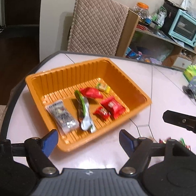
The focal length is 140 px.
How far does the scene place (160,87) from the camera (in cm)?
54.0

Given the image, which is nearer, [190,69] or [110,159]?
[110,159]

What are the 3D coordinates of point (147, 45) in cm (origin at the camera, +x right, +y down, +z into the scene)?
(58.3, -62.0, 143.9)

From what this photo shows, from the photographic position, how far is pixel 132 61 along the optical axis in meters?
0.62

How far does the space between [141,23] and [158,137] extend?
1052 millimetres

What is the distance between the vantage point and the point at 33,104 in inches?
13.19

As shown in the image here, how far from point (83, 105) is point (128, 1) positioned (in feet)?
4.05

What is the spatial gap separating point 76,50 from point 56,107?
92.4cm

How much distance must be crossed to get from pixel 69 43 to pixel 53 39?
347 millimetres

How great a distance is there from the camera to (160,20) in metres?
1.08

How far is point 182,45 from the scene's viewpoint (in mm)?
1072

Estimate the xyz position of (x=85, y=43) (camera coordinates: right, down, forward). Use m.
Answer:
(-0.099, -0.471, 1.096)

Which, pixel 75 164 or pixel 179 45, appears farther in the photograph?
pixel 179 45

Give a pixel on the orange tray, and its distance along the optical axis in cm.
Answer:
(63, 69), 35.6 cm

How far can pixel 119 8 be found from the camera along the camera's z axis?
0.92m

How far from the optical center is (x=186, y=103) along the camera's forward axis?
1.717 ft

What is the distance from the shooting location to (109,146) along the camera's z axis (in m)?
0.31

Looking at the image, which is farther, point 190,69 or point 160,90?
point 190,69
